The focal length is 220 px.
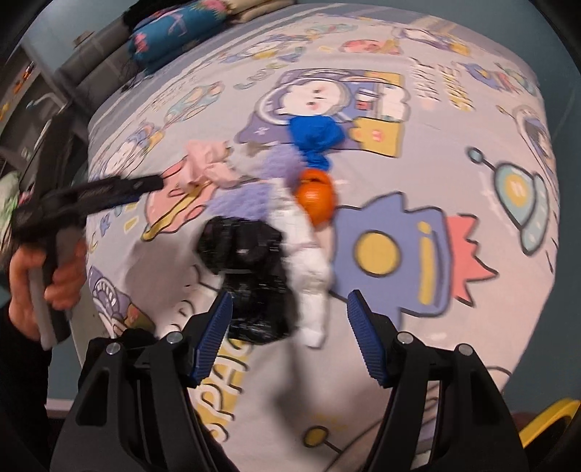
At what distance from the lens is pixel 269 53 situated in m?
0.480

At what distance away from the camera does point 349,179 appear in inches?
9.58

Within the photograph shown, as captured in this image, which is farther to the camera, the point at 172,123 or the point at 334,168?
the point at 172,123

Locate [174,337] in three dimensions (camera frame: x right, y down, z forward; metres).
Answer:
(-0.048, 0.042, 0.077)

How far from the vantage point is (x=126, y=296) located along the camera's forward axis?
246 millimetres

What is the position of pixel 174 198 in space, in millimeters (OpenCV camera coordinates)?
(-176, -57, 303)

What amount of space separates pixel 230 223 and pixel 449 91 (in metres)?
0.434

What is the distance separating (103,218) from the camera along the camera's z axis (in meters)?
0.346

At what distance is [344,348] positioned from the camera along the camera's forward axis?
171 millimetres

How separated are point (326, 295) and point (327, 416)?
115 mm

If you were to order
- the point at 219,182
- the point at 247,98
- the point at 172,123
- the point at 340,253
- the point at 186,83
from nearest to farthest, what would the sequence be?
the point at 340,253
the point at 219,182
the point at 247,98
the point at 172,123
the point at 186,83

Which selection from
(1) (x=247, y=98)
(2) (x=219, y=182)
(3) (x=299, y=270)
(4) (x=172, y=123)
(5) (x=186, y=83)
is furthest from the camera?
(5) (x=186, y=83)

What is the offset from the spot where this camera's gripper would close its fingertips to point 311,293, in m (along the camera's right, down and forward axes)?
(0.016, 0.010, 0.047)

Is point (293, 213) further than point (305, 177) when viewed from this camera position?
No

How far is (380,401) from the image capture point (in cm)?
14.2

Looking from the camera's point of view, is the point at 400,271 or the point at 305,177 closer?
the point at 400,271

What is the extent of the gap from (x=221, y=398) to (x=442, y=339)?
0.701 ft

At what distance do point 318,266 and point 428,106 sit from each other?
1.033ft

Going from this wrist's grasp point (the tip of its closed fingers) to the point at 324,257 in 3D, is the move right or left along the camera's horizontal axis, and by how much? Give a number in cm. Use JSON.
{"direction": "right", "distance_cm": 2.5}

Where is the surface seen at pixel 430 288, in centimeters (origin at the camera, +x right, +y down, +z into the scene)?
(12.9, 4.8, 17.3)

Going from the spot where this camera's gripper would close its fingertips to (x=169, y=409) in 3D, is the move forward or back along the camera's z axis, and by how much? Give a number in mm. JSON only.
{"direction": "back", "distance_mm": 86}

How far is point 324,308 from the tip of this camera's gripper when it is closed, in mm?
61

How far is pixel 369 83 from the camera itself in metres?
0.314

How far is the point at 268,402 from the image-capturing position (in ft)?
0.529

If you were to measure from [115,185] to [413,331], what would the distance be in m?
0.278

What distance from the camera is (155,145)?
15.96 inches

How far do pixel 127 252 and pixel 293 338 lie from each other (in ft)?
0.928
